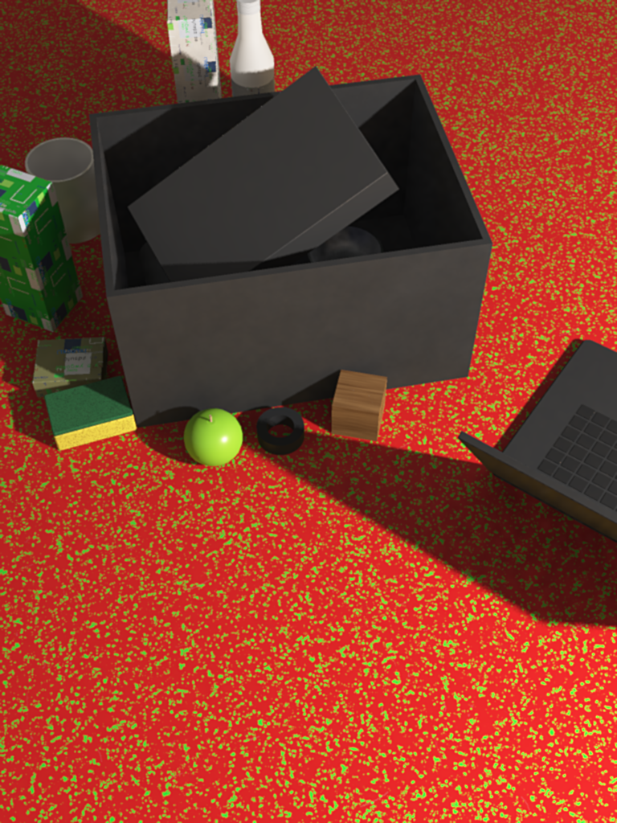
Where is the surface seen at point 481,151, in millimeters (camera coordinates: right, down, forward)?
(253, -379, 1498)

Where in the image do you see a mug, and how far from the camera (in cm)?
(71, 190), 131.9 cm

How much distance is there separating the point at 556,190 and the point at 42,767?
39.49 inches

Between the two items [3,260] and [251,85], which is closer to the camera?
[3,260]

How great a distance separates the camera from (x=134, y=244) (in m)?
1.363

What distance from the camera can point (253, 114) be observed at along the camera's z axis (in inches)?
43.96

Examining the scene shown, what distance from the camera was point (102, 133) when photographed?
1.218m

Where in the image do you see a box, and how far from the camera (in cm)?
(265, 188), 109.9 cm

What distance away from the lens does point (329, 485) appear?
1149 mm

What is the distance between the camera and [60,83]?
1604 millimetres

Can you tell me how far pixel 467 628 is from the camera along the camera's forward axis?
3.420 feet

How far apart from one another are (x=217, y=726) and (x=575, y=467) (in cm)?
48.2

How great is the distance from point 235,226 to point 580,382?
0.449m

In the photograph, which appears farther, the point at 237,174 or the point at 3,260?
the point at 3,260

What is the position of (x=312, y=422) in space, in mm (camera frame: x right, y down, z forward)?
(5, 13, 1202)

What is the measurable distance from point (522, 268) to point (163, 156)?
486 millimetres

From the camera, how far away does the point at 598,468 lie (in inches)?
45.11

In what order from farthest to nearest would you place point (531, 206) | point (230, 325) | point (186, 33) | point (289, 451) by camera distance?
point (531, 206) → point (186, 33) → point (289, 451) → point (230, 325)

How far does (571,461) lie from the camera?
1.150m
